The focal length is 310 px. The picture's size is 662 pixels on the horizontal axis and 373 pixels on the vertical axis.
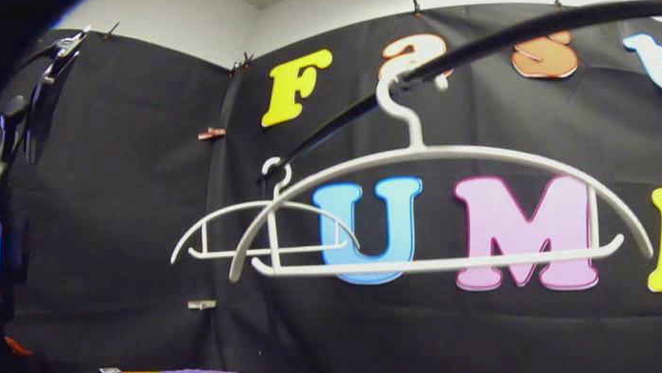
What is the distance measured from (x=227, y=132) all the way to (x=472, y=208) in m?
0.931

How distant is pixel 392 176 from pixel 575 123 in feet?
1.632

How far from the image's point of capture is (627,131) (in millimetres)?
486

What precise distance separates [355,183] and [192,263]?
0.716 metres

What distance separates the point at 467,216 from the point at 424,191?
12.6cm

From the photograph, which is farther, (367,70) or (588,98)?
(367,70)

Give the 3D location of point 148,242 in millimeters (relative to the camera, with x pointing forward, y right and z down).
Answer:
(1021, -724, 189)

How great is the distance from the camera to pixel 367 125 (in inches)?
33.17

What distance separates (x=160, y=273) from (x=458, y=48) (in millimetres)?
1186

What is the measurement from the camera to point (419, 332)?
0.675 m

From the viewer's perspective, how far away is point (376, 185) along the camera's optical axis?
78.9 centimetres

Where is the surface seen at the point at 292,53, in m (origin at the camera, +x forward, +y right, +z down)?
(1.082, -0.176, -0.580)

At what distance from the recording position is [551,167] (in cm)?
17.6

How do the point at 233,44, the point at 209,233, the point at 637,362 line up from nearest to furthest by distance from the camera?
the point at 637,362 → the point at 209,233 → the point at 233,44

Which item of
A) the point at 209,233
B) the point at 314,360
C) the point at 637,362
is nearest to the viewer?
the point at 637,362

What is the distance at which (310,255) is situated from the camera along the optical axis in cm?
90.7

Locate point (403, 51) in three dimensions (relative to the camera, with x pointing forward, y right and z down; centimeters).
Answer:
(84.3, 18.5, -48.0)

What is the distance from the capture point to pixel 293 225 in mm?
939

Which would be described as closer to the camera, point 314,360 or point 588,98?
point 588,98

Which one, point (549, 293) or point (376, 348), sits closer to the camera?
point (549, 293)

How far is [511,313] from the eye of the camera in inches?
22.20

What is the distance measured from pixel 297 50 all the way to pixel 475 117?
74.2 centimetres

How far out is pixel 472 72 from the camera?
722 mm
